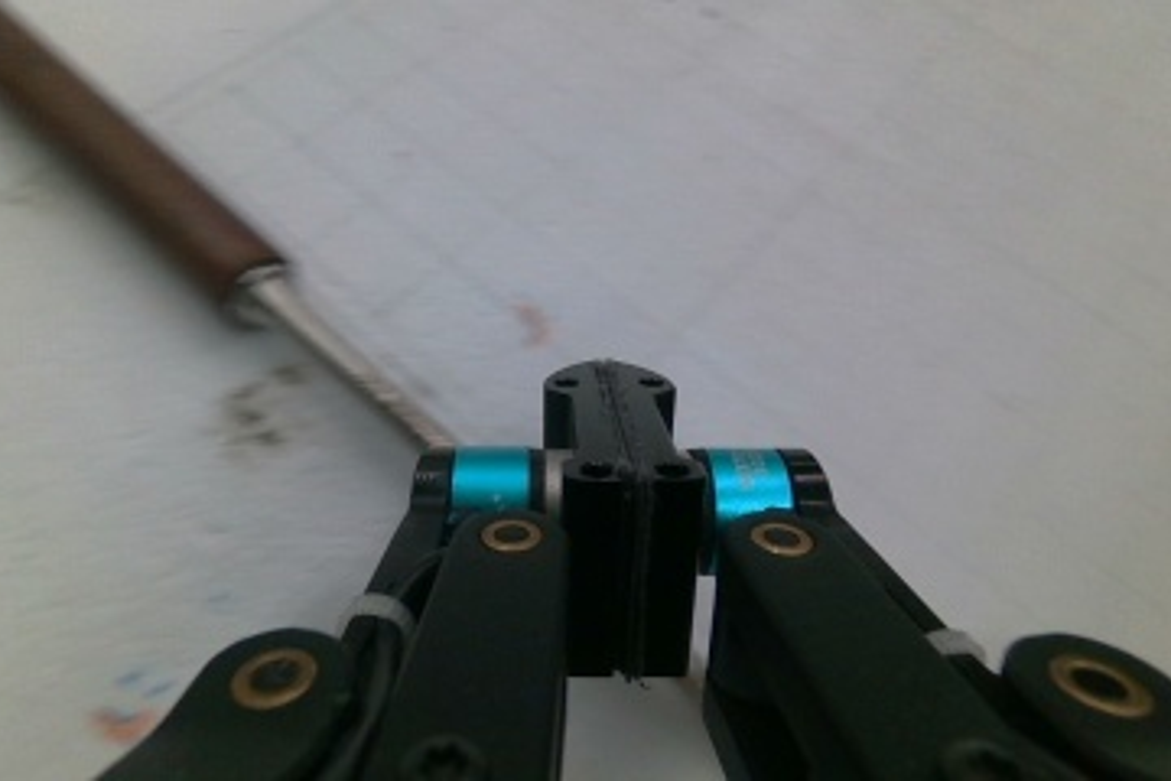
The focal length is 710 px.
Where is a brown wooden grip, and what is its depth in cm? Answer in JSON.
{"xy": [190, 219], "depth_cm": 13.6}
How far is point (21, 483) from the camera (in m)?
0.12
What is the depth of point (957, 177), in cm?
18.3
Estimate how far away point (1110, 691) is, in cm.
5.1
